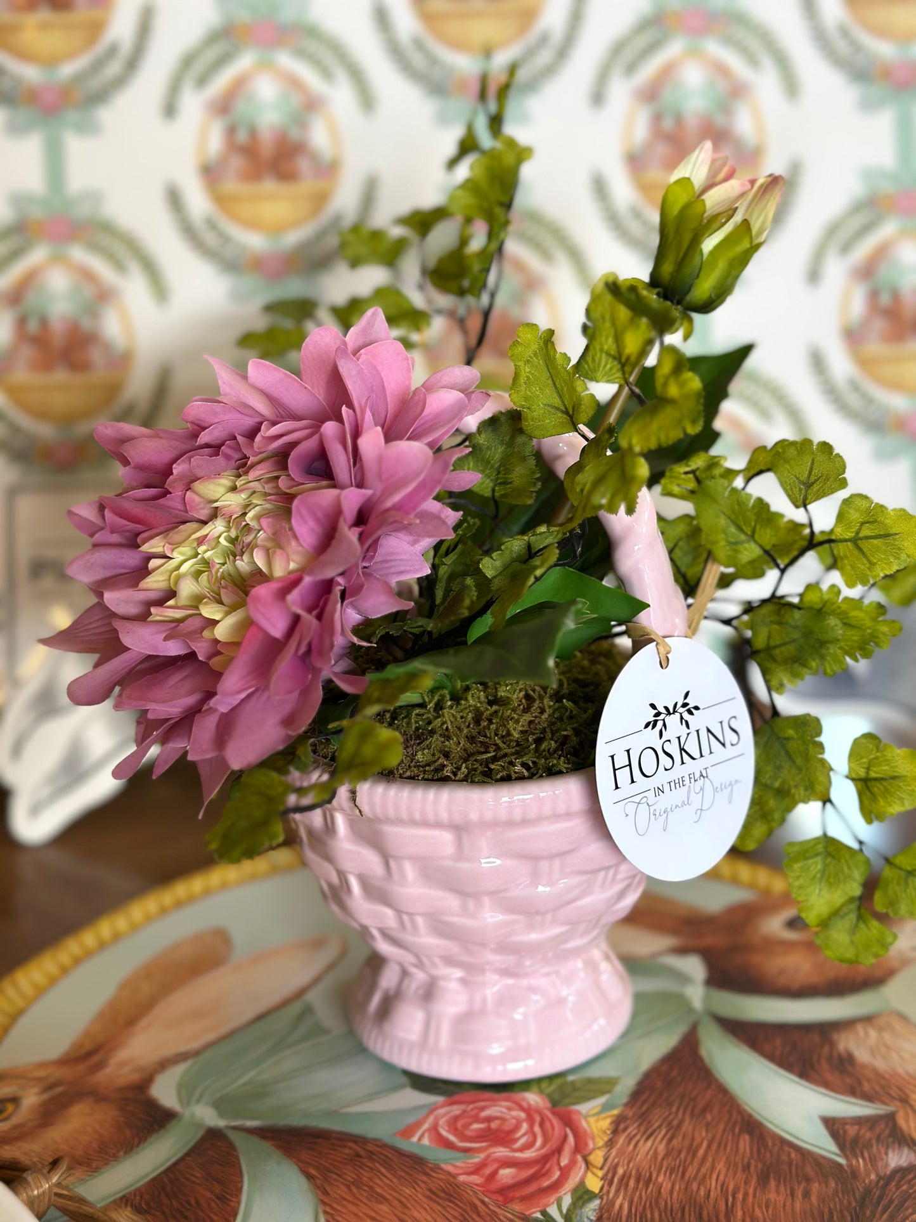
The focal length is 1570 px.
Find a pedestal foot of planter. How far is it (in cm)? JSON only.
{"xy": [491, 1017], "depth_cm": 55.8}
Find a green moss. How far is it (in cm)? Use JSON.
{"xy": [508, 723], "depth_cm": 52.2}
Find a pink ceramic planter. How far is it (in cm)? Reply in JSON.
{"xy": [478, 920], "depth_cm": 52.0}
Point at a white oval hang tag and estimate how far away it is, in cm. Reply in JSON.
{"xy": [676, 761], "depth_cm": 52.0}
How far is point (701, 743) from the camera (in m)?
0.528
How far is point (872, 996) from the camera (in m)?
0.613
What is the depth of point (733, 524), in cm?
53.3
